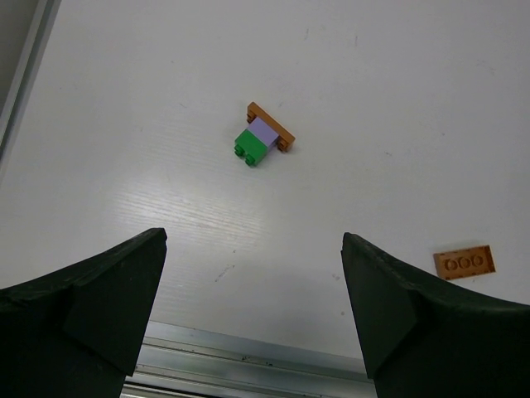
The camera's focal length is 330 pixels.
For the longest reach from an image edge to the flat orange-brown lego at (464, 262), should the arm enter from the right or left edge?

left

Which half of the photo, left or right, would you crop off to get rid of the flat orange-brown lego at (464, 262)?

right

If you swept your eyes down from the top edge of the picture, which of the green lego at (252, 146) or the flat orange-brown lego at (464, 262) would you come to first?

the green lego

